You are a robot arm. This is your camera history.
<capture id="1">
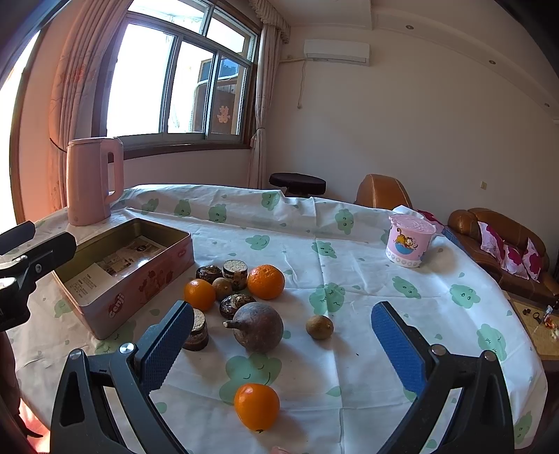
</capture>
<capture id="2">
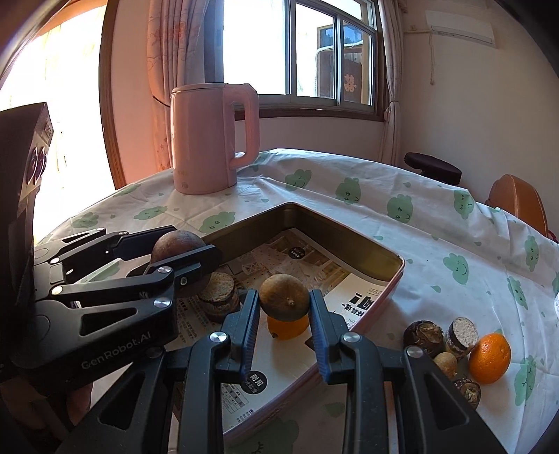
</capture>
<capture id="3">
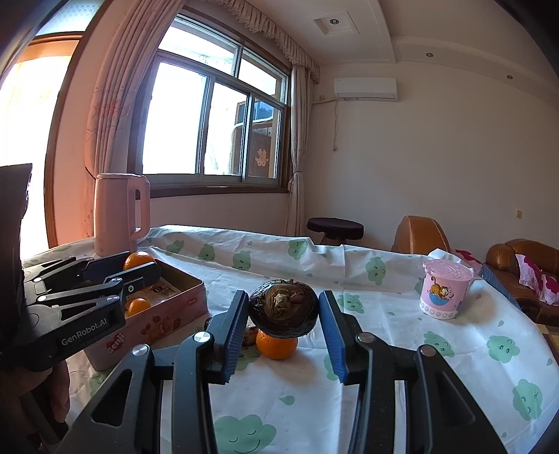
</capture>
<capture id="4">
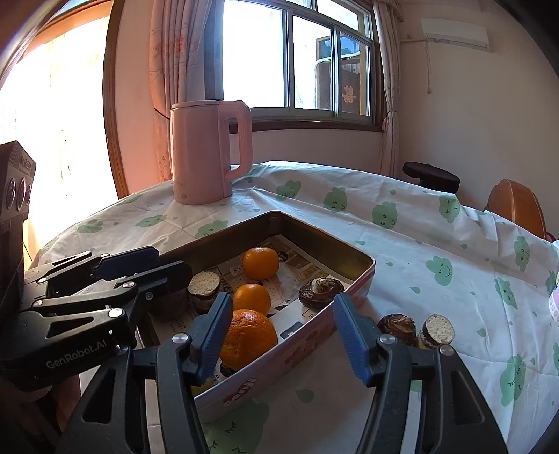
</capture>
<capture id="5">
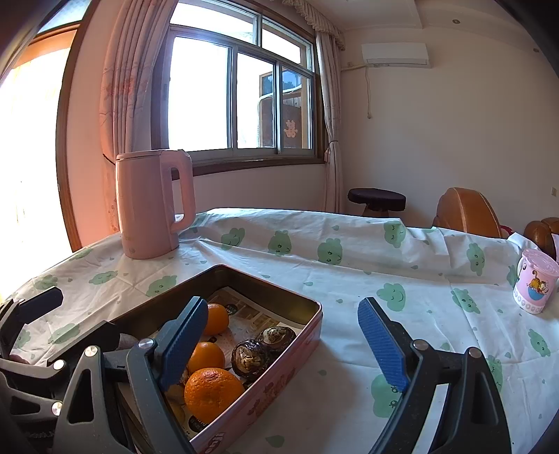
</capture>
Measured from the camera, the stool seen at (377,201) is 1801 mm away.
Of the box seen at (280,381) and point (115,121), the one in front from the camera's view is the box seen at (280,381).
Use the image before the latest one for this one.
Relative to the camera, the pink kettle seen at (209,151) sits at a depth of 375 mm.
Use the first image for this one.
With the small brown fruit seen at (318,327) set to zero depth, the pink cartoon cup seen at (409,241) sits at 149 mm.
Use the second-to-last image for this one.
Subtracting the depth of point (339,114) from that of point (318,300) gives -1394 mm.
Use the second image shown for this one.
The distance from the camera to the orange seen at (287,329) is 143 mm.
